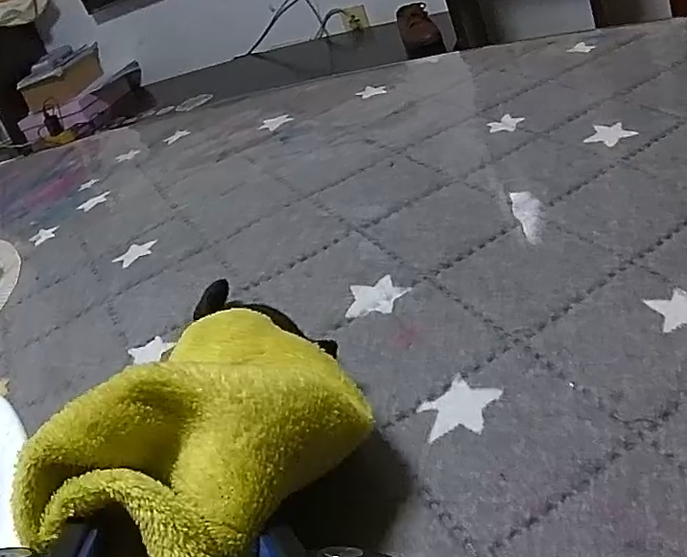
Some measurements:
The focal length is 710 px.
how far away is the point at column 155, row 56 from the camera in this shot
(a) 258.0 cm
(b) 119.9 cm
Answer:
(a)
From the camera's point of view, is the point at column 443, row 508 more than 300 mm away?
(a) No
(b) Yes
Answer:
(a)
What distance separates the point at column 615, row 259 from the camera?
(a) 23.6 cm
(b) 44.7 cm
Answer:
(a)
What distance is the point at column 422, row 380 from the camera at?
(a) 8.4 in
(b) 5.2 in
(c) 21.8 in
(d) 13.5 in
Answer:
(a)
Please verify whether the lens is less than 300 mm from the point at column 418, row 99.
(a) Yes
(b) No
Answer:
(b)
